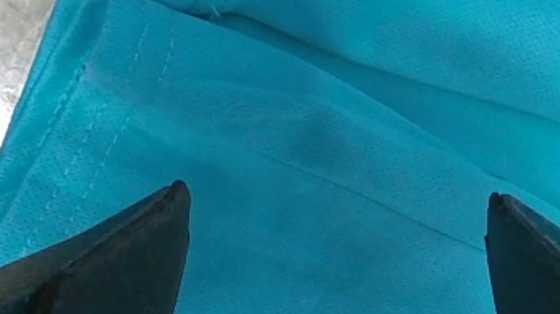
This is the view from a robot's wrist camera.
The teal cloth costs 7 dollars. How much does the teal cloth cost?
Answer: The teal cloth costs 7 dollars.
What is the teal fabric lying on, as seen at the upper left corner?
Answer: A mottled grey surface
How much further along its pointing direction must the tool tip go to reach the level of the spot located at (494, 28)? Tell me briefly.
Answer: Roughly 6.3 centimeters.
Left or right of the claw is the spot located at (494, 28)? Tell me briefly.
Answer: right
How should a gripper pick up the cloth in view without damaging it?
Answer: Pinch a raised fold gently and lift slowly so the fabric doesn't snag or tear.
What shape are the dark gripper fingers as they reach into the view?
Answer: They are wedge-like, narrowing toward rounded tips.
